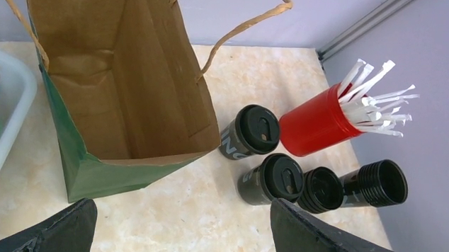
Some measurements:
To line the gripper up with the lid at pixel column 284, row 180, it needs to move 16.8 cm to the right.
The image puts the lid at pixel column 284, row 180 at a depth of 50.4 cm.
